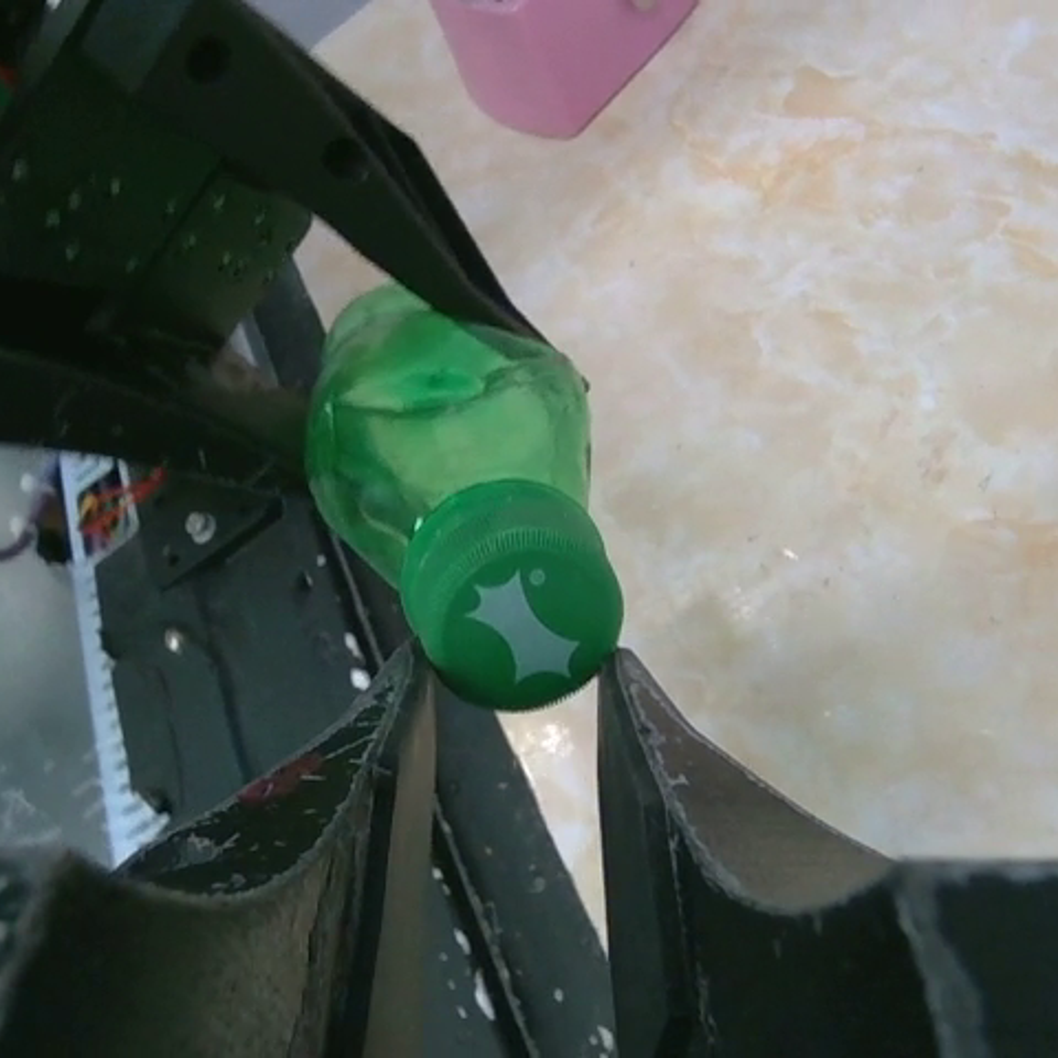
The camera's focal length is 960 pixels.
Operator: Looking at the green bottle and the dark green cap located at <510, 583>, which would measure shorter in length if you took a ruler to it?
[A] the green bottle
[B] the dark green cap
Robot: [B]
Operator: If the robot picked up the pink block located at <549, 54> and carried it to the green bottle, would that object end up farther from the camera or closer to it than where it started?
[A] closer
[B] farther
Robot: [A]
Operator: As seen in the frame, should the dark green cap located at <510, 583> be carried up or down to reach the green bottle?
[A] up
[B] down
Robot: [A]
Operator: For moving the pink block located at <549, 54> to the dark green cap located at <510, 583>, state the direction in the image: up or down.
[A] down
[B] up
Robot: [A]
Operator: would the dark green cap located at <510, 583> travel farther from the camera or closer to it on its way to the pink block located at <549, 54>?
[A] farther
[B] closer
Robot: [A]
